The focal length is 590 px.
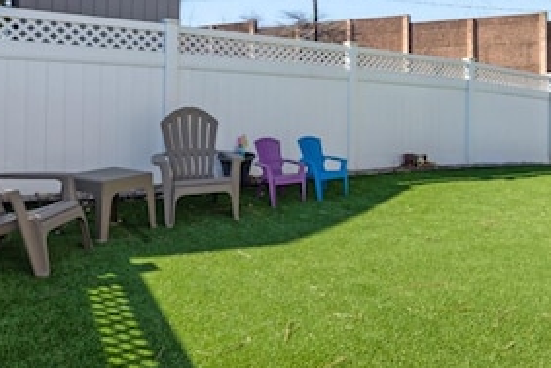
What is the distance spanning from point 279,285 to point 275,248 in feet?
2.88

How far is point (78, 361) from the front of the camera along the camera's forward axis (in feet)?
9.47

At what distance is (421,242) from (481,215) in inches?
49.9

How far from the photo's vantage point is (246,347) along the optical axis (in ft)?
9.68

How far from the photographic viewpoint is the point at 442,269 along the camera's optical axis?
3994 millimetres

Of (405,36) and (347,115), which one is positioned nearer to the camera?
(347,115)

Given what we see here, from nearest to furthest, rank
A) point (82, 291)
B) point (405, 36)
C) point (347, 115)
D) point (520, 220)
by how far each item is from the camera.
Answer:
1. point (82, 291)
2. point (520, 220)
3. point (347, 115)
4. point (405, 36)

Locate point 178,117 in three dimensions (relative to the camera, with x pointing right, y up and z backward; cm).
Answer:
(-89, 67, -604)

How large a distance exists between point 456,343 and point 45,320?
2.01m

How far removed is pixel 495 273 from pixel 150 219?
111 inches

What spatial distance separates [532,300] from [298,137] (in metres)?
4.70

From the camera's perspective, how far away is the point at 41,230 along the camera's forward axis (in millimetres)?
4038

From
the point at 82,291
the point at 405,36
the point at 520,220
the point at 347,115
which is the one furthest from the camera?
the point at 405,36

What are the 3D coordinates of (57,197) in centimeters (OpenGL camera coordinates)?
(-196, -7, -624)

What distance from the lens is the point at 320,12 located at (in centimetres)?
2296

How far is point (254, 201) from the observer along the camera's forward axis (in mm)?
6385

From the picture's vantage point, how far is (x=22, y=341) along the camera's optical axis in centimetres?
311

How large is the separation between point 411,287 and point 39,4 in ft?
26.1

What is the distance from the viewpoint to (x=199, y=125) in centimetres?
614

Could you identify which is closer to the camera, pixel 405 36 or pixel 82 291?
pixel 82 291

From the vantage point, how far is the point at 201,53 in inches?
272

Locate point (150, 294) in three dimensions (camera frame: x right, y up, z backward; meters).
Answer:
(-0.65, -0.59, -3.68)
